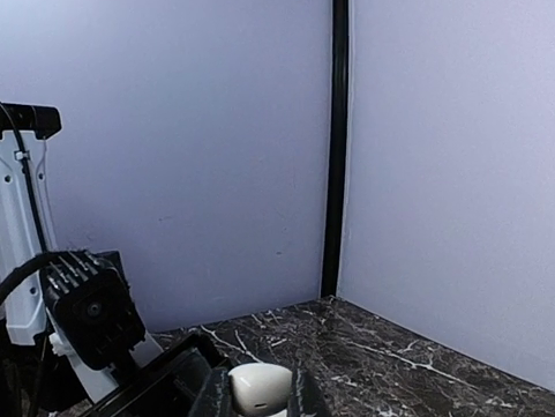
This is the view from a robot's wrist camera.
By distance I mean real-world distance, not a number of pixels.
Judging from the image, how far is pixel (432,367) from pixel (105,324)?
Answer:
Approximately 61.2 cm.
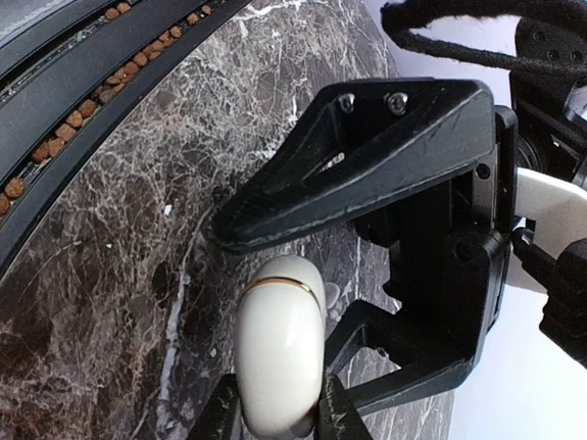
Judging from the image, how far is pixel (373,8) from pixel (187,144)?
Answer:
Approximately 50.7 cm.
